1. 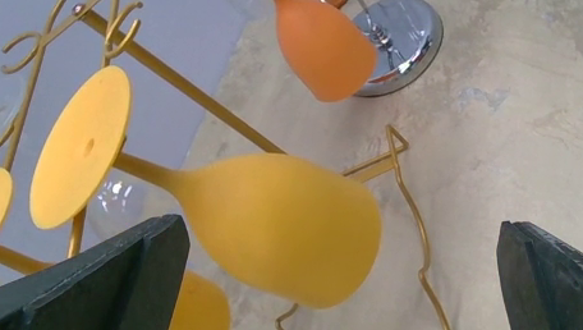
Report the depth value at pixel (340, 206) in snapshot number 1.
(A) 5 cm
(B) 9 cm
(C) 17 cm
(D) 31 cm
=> D
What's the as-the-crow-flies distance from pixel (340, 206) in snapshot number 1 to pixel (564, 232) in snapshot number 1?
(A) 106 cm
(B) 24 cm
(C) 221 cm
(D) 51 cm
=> B
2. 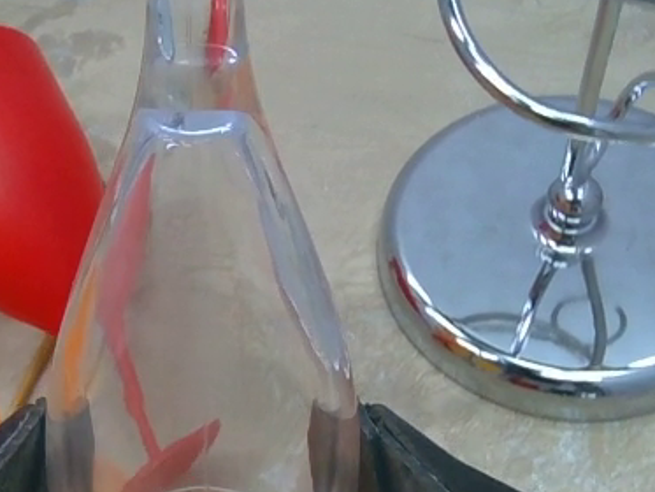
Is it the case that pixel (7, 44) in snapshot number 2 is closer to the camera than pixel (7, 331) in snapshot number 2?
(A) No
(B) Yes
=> B
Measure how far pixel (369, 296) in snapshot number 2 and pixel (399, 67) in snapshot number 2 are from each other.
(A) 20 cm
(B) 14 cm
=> B
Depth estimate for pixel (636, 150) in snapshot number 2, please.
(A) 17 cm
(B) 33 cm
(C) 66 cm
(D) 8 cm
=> B
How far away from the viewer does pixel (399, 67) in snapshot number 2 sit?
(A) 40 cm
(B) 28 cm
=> A
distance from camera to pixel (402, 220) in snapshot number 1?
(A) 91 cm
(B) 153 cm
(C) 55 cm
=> C
